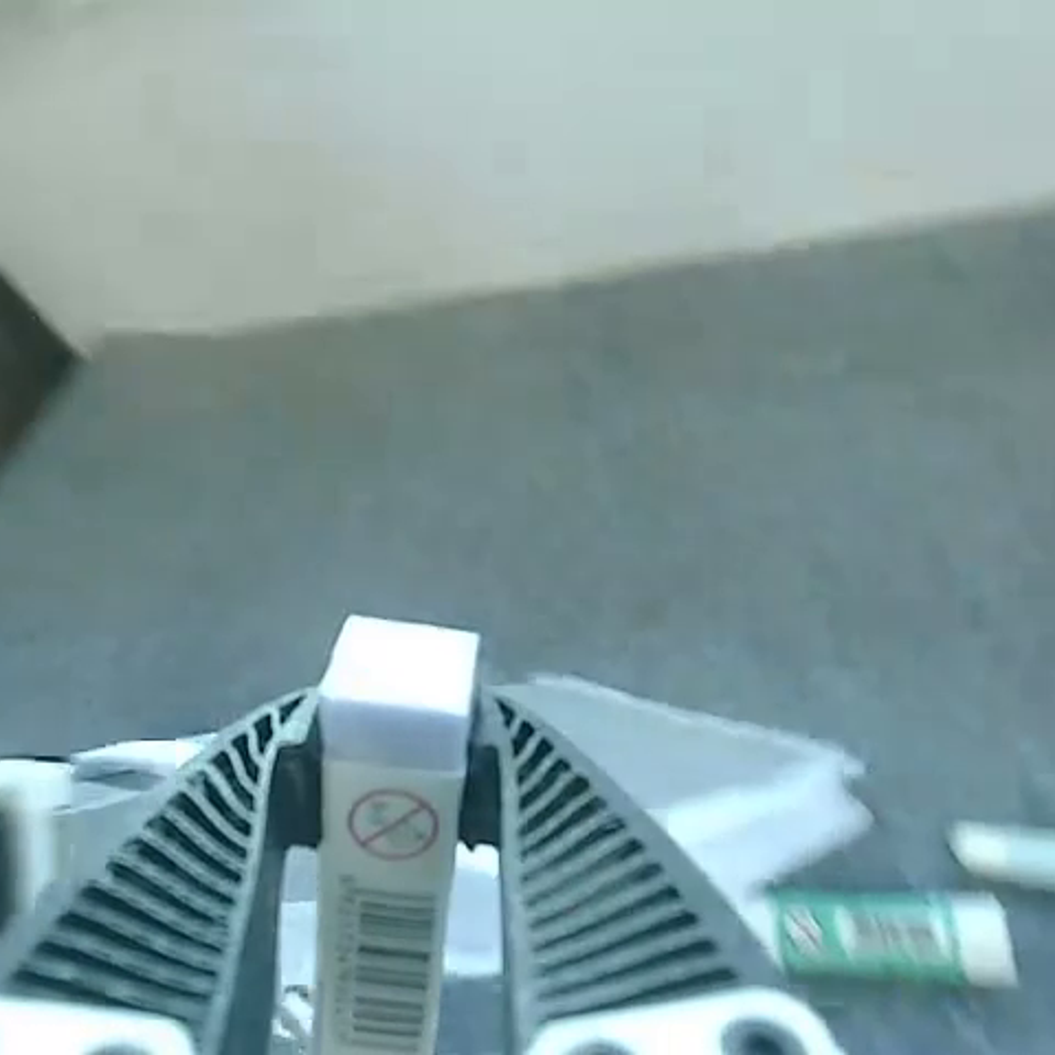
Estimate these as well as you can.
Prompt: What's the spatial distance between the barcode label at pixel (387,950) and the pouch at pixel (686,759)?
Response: Around 0.237 metres, point to point.

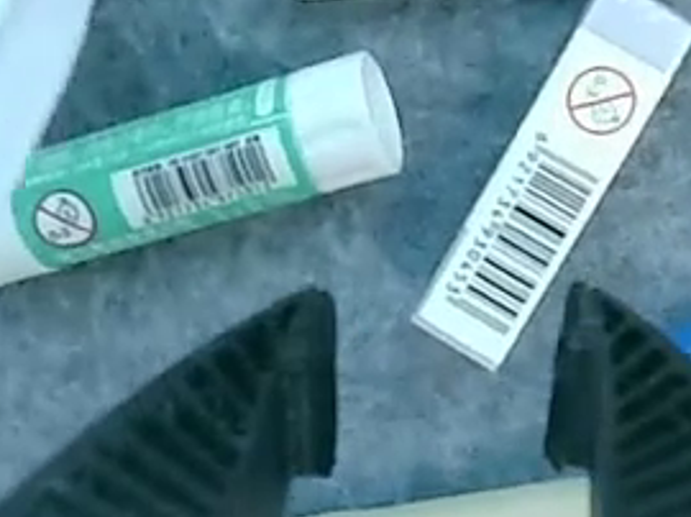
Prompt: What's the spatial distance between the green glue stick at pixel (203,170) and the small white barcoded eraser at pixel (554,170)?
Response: Around 0.053 metres, point to point.

